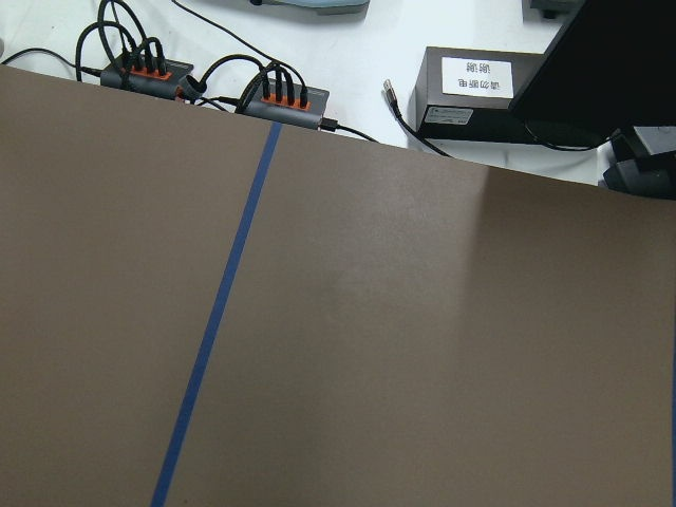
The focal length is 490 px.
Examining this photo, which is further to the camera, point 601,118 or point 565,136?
point 565,136

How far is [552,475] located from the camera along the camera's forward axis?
39.0 cm

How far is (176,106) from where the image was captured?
0.486m

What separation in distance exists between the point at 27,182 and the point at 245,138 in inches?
8.08

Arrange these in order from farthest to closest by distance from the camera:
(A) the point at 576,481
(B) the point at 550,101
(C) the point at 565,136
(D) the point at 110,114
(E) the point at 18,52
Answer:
(E) the point at 18,52 > (C) the point at 565,136 > (D) the point at 110,114 > (B) the point at 550,101 > (A) the point at 576,481

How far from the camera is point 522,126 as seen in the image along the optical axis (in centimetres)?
57.1

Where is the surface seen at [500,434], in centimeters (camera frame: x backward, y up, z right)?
(-39.8, -14.9, 13.1)

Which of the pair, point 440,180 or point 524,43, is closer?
point 440,180

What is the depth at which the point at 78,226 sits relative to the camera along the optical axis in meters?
0.442

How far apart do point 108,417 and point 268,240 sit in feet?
0.641

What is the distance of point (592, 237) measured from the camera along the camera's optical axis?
457 millimetres

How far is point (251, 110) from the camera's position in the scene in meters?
0.568

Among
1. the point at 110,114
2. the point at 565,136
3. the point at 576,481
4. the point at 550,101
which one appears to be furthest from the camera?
the point at 565,136

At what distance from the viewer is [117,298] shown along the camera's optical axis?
423 mm

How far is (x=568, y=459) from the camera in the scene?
0.394 m

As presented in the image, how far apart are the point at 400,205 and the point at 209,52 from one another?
35.7cm

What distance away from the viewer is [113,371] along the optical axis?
403 millimetres

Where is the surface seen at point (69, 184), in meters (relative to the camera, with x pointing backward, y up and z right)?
(-0.455, 0.063, -0.252)

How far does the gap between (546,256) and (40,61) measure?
25.49 inches

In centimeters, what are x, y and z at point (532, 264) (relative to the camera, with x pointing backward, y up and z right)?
(-44.6, -1.1, 17.7)

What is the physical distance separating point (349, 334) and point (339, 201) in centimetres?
12.5

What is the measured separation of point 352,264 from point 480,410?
16.3cm

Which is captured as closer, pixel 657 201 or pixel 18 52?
pixel 657 201
